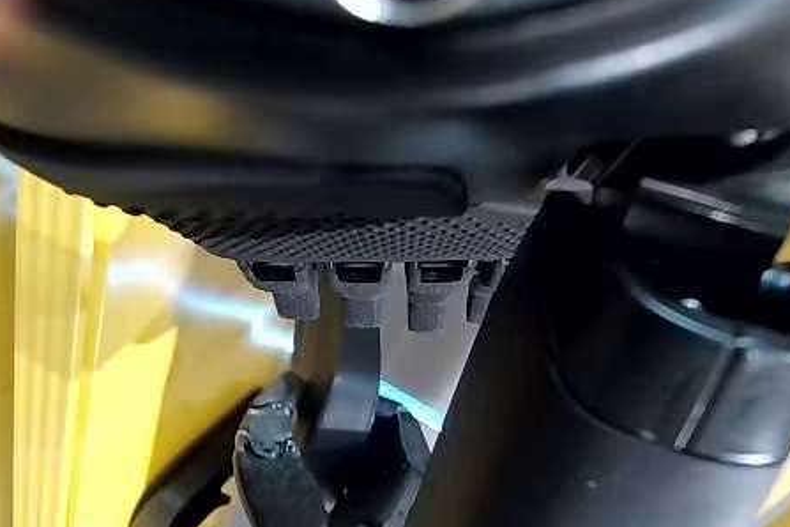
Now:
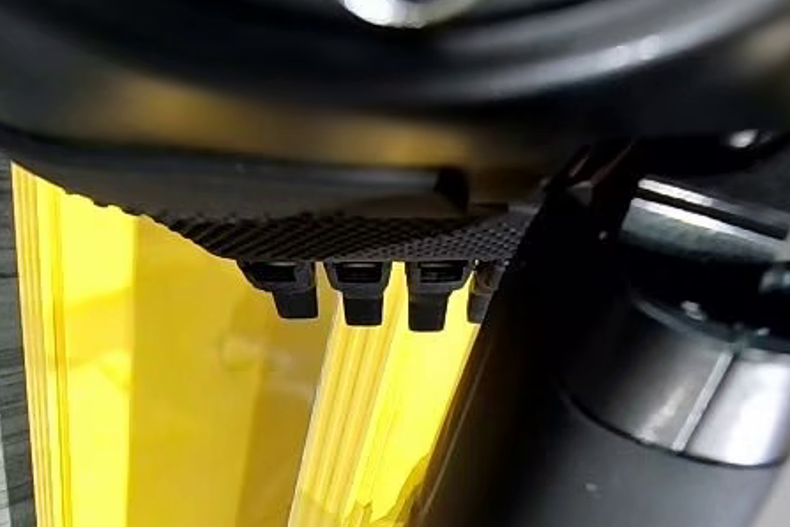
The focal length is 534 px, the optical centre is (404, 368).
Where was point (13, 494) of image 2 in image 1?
out of view
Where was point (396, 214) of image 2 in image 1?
on the gripper
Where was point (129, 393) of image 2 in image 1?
out of view
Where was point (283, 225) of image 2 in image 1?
on the gripper
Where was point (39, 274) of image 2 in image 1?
out of view
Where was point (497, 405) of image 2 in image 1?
on the gripper
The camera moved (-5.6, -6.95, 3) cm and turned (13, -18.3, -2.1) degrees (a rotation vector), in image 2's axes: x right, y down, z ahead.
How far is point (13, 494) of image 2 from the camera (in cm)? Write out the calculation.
Match in image 1: out of view, so can't triangulate
Estimated depth ≈ 81.5 cm
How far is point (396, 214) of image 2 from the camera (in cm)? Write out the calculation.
Match in image 1: it moves with the camera, so can't triangulate
Estimated depth ≈ 6.8 cm
